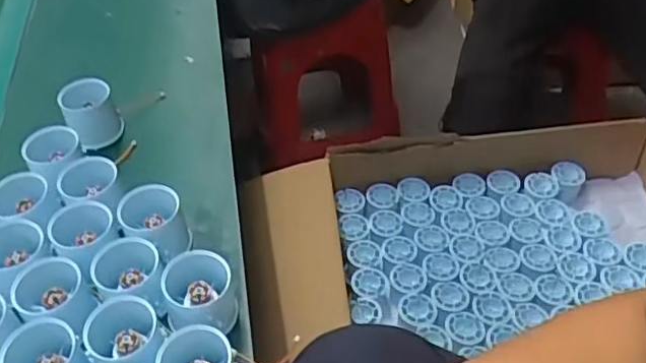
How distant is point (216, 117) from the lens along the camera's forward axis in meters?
0.693

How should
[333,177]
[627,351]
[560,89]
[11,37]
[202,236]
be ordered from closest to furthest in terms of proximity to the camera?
[627,351], [202,236], [11,37], [333,177], [560,89]

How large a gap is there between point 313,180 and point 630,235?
0.550 meters

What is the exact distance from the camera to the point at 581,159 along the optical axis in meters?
1.168

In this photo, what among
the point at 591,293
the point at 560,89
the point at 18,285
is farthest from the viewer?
the point at 560,89

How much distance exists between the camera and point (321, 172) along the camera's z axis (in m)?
1.055

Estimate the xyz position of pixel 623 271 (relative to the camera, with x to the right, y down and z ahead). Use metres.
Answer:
(0.464, 0.140, 0.978)

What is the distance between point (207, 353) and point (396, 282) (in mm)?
564

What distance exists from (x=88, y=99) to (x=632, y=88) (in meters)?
1.848

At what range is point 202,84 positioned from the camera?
0.747 metres

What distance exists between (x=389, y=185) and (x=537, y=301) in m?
0.326

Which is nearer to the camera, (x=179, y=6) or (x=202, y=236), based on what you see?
(x=202, y=236)

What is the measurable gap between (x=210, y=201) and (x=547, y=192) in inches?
28.23

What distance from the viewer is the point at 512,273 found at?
0.985m

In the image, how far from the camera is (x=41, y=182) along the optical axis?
0.552 meters

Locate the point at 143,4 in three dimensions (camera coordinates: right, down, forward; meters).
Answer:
(-0.251, -0.248, 0.872)

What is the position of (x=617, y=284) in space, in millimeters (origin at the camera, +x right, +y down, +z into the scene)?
(449, 157, 964)

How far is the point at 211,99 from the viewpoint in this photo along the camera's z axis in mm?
718

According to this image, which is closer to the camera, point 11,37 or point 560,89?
point 11,37

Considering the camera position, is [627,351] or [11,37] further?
[11,37]

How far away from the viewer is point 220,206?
1.968 feet

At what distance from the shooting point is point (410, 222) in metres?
1.075

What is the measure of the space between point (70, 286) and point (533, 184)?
85.5 cm
